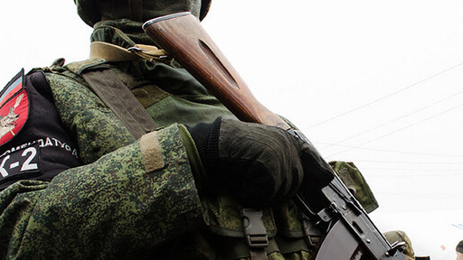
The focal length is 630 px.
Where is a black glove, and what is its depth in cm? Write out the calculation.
Position in the image: (257, 161)
Edges: (195, 144), (331, 179)
Size in the image = √((331 − 195)² + (179 − 144)²) = 140 px
Actual size ≈ 15.8 cm
Depth = focal length × actual size / size in the image = 630 × 15.8 / 140 = 71.1 cm
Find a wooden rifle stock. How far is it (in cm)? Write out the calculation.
Position in the image: (208, 65)
Edges: (155, 18), (288, 128)
Size in the image = √((288 − 155)² + (128 − 18)²) = 173 px
Actual size ≈ 23.2 cm
Depth = focal length × actual size / size in the image = 630 × 23.2 / 173 = 84.5 cm
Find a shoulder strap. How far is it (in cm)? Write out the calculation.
Position in the image: (119, 100)
Edges: (90, 69), (148, 131)
Size in the image = √((148 − 90)² + (131 − 69)²) = 85 px
Actual size ≈ 10.9 cm
Depth = focal length × actual size / size in the image = 630 × 10.9 / 85 = 80.8 cm
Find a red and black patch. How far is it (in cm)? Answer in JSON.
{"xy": [9, 113], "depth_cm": 74.7}
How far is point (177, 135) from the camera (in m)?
0.691
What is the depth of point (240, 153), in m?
0.697
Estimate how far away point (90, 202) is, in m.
0.638
